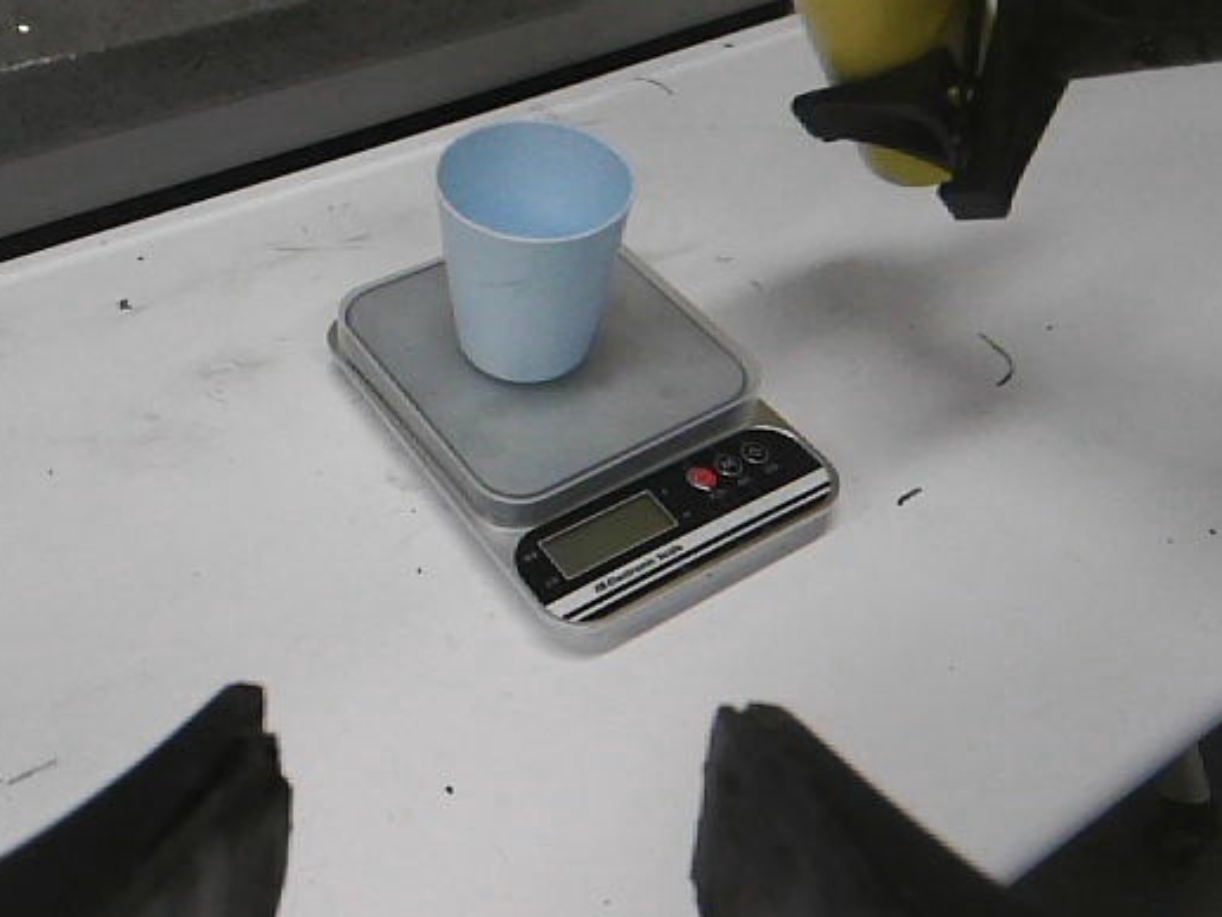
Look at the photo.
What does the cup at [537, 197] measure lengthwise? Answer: roughly 0.101 m
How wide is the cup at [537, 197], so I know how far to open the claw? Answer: roughly 0.063 m
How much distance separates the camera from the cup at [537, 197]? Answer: roughly 0.467 m
